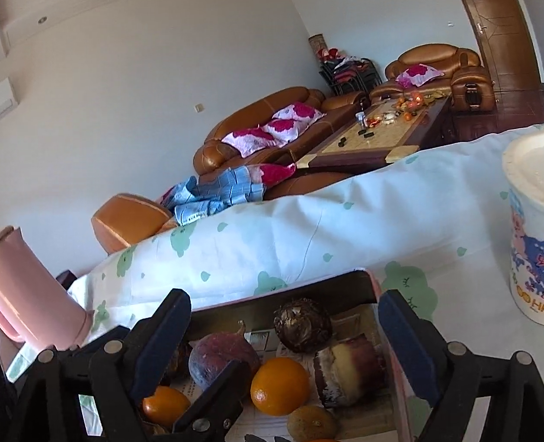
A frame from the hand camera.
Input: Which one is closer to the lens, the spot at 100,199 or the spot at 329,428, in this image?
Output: The spot at 329,428.
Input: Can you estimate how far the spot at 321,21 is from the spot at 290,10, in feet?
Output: 1.9 feet.
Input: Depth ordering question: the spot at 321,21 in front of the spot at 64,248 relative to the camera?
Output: No.
